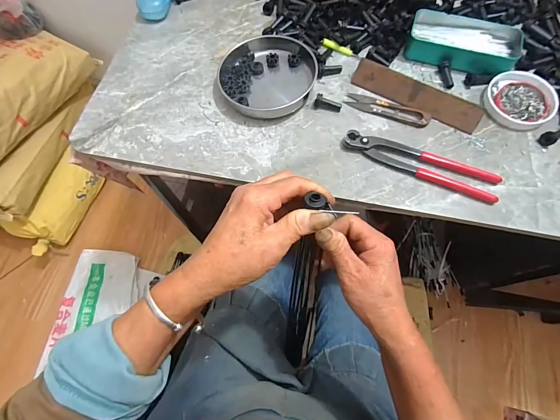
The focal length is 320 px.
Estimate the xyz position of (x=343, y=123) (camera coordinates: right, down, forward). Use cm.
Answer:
(9.0, -12.2, 44.9)

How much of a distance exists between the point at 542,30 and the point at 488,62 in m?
0.125

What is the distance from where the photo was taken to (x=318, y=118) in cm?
45.4

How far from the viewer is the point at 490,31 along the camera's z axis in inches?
18.91

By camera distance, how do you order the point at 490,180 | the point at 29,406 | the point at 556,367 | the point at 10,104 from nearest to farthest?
the point at 29,406 → the point at 490,180 → the point at 10,104 → the point at 556,367

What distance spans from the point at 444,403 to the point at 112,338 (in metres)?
0.288

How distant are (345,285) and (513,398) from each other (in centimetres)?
114.3

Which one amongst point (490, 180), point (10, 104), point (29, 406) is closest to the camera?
point (29, 406)

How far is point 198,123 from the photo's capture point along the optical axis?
45.5cm

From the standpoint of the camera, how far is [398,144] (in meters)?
0.422

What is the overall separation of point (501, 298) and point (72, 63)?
1.637 meters

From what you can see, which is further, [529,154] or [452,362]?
[452,362]

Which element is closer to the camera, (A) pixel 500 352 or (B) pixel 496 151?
(B) pixel 496 151

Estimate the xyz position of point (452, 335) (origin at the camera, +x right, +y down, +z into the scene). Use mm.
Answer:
(592, 430, 1086)

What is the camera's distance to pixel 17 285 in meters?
1.186

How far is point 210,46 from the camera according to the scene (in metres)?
0.516

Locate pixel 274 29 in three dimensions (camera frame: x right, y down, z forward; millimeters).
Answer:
(-9, -290, 509)

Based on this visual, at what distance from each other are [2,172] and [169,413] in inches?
37.91

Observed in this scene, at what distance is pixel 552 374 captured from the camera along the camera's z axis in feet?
3.419

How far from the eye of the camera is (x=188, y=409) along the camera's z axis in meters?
0.433

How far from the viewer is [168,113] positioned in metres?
0.464

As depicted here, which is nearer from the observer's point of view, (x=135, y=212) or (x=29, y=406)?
(x=29, y=406)

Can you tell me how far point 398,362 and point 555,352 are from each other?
1.176 meters
